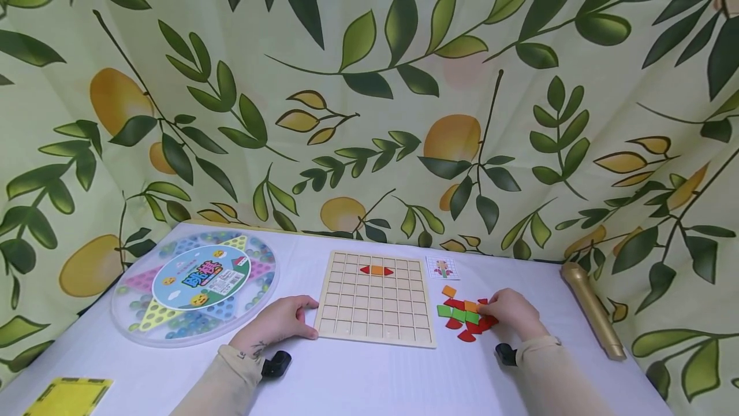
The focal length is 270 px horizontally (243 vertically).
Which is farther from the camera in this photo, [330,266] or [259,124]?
[330,266]

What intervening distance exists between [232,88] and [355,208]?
13.94 inches

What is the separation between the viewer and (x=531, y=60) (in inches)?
15.76

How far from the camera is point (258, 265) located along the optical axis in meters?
0.57

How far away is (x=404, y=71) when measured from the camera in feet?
1.40

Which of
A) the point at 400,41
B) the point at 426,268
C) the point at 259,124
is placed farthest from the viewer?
the point at 426,268

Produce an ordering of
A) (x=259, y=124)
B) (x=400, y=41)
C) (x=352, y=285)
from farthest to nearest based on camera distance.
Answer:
(x=352, y=285) > (x=259, y=124) > (x=400, y=41)

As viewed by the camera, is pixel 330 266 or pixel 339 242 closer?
pixel 330 266

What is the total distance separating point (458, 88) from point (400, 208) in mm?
293

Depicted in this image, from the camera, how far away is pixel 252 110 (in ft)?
1.58

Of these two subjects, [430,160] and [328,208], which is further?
[328,208]

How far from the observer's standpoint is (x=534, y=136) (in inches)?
19.28

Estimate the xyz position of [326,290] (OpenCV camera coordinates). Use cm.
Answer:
(-8.5, 18.8, 55.1)

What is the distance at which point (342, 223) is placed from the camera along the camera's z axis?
2.178ft

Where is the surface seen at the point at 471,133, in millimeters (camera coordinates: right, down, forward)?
(184, -147, 473)

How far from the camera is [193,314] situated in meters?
0.47

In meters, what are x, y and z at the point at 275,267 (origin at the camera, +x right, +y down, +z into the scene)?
(-0.198, 0.141, 0.572)

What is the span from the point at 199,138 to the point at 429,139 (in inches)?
17.94

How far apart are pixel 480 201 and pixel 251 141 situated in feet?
1.64

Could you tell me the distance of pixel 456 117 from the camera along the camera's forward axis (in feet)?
1.52

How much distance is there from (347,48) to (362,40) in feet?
0.09

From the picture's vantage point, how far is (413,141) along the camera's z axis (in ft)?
1.67

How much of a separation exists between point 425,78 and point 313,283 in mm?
476
